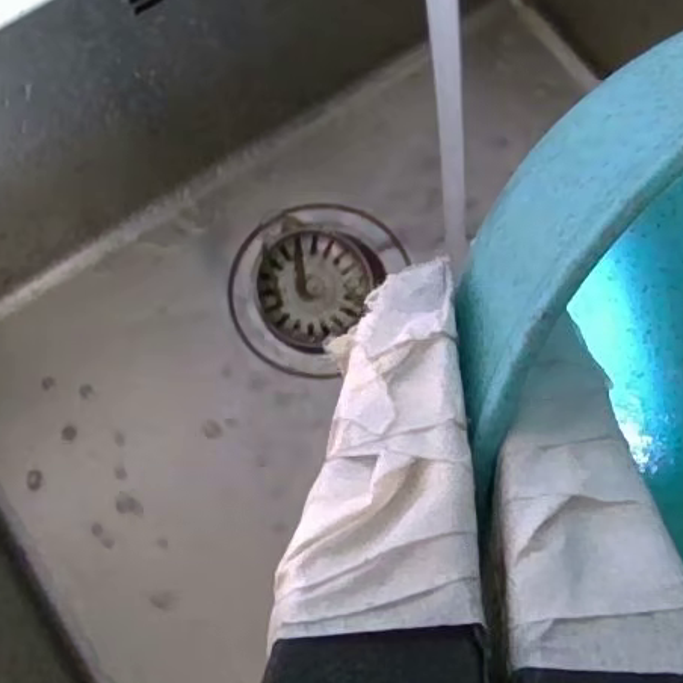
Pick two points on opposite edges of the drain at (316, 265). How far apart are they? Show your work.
Actual span: about 11.5 cm
Edge pixels: (256, 355), (356, 208)
Apparent span = sqrt((356 - 256)^2 + (355 - 208)^2) = 178 px
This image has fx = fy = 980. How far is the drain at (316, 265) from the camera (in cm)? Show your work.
Distance = focal length * actual span / apparent span = 980 * 11.5 / 178 = 63.3 cm
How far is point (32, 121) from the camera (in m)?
0.503
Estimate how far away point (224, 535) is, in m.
0.568
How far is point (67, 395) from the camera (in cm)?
59.3
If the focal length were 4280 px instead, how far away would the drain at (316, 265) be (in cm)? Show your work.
Distance = focal length * actual span / apparent span = 4280 * 11.5 / 178 = 276.5 cm
